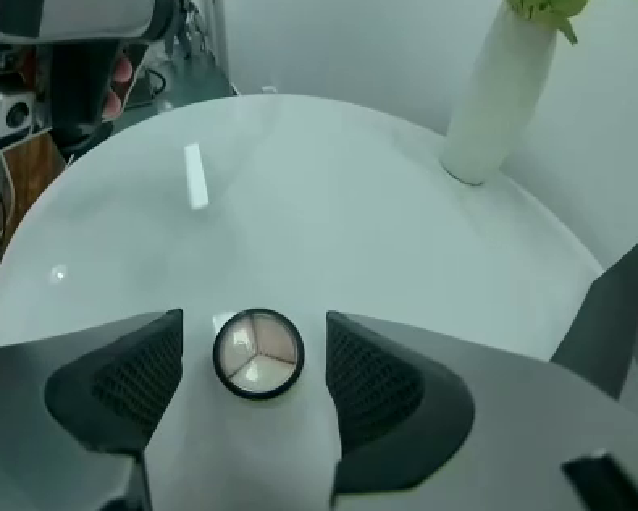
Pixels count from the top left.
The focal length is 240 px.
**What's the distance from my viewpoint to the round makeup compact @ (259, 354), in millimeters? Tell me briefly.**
Roughly 139 mm.

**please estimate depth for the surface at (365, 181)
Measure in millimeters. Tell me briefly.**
I'd say 237 mm.

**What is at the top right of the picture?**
It is a tall white vase with green leaves in it.

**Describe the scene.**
A gripper's two dark, textured fingers reach over a glossy white round table, with a small round black-rimmed compact between them. A white vase with green leaves stands near the table's far edge. At the upper left, part of a hand and some equipment can be seen.

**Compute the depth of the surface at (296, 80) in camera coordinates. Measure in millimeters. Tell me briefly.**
Roughly 785 mm.

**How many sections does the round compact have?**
The round compact has three sections.

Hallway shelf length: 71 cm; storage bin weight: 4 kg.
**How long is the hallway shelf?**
The hallway shelf is 71 cm long.

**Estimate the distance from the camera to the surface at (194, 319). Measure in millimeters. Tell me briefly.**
Looks like 143 mm.

